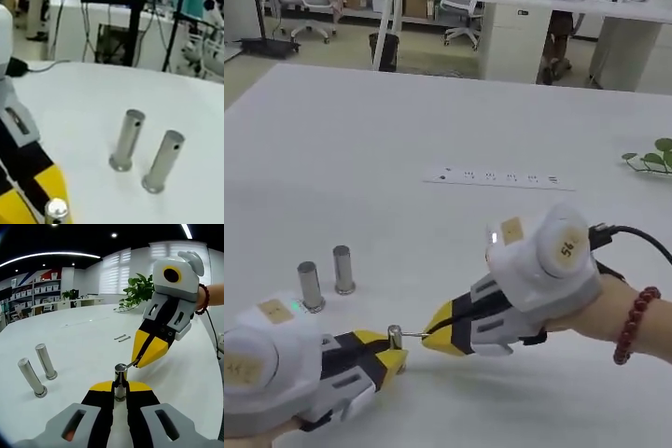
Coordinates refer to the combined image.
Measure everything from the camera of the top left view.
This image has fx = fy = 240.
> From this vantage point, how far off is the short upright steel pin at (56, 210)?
11.8 cm
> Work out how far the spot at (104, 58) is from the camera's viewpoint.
227.6 cm
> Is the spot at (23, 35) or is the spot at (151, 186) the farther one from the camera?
the spot at (23, 35)
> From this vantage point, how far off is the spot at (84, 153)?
25.9 cm
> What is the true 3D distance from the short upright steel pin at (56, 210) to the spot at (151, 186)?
13.4 cm
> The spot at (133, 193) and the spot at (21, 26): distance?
472.5 cm
